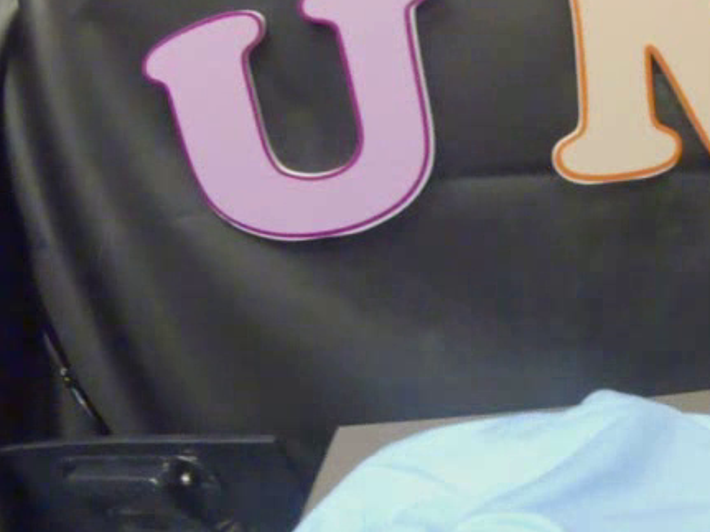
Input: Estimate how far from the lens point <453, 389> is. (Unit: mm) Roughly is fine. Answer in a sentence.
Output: The distance from the camera to point <453, 389> is 533 millimetres.
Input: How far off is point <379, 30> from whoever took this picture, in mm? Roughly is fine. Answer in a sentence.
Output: From the viewpoint of this photo, point <379, 30> is 407 millimetres away.
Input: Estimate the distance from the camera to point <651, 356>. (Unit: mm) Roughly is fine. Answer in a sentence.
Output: Point <651, 356> has a depth from the camera of 455 millimetres.
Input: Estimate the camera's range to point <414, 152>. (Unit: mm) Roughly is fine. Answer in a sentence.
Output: The distance between the lens and point <414, 152> is 444 millimetres.
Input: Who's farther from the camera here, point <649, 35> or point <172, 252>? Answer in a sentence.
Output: Comparing how far point <649, 35> and point <172, 252> are from the camera, the farther is point <172, 252>.
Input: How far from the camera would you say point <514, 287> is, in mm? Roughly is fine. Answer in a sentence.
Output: From where the picture was taken, point <514, 287> is about 472 millimetres away.
